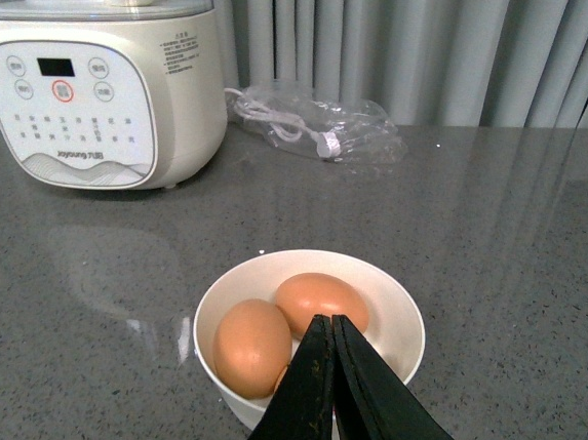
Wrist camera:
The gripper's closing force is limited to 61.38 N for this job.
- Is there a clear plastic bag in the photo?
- Yes, there is a clear plastic bag in the photo.
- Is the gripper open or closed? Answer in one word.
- Closed
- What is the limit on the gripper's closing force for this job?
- The closing force is limited to 61.38 N.
- Compare the depth of point (162, 181) and the white bowl @ (394, 307). Which is farther?
- point (162, 181)
- I'd like the distance from the camera to point (361, 282). In millimeters, please. No need to be exact.
- approx. 243 millimetres
- Check which of point (324, 204) and point (427, 330) is farther from the camera.
- point (324, 204)
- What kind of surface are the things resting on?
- They are resting on a dark grey, speckled countertop.
